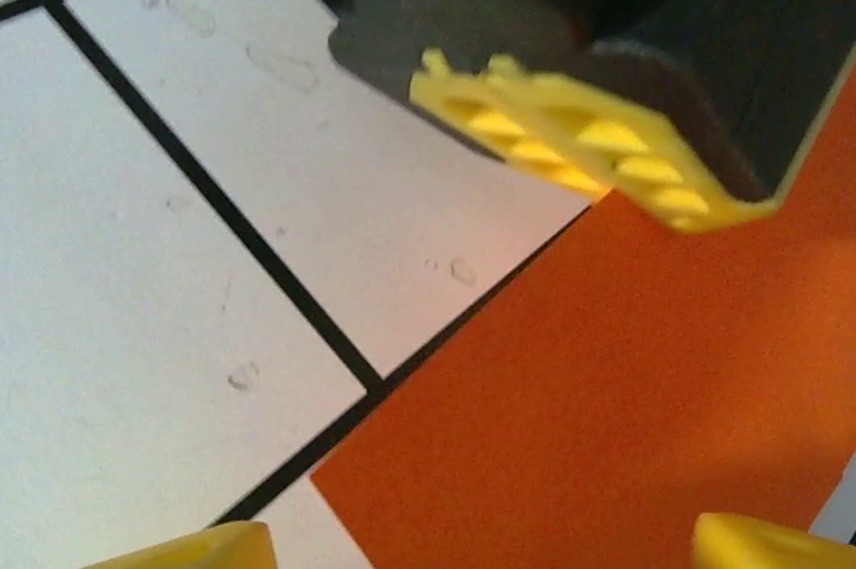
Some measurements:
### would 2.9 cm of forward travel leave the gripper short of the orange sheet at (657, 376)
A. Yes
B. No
A.

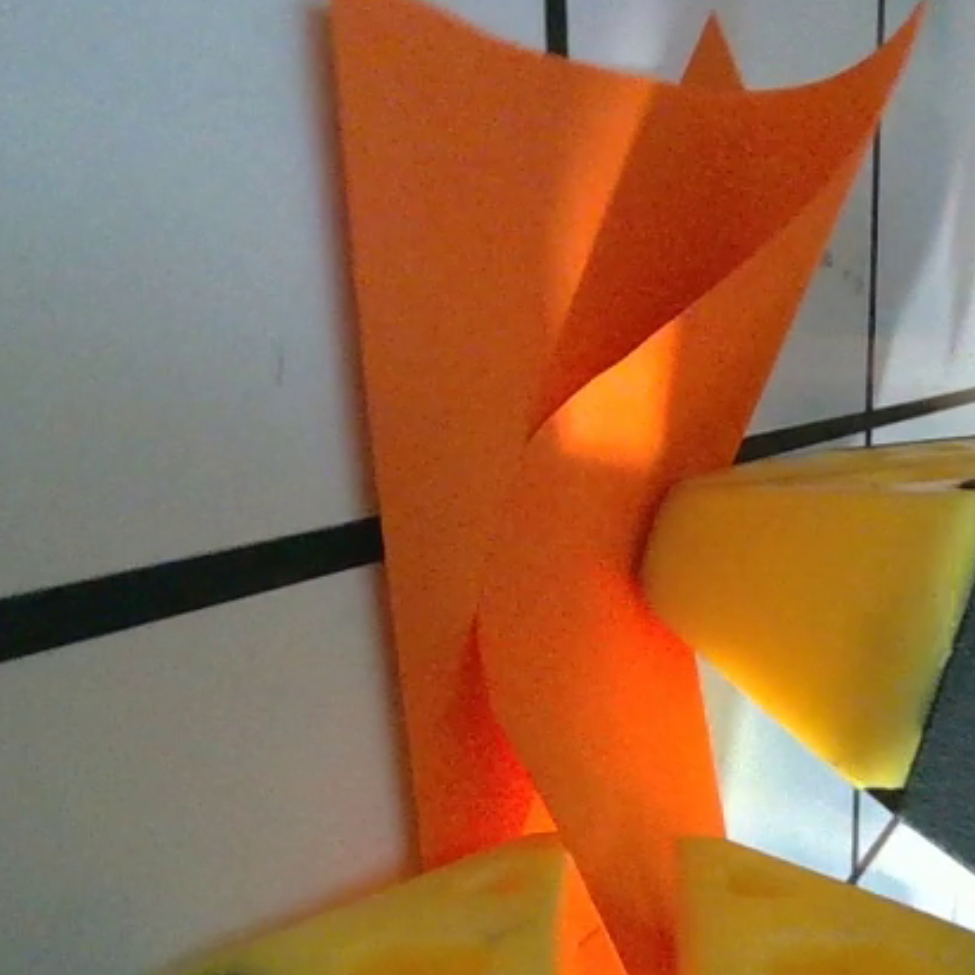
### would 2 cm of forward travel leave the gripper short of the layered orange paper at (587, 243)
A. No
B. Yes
B.

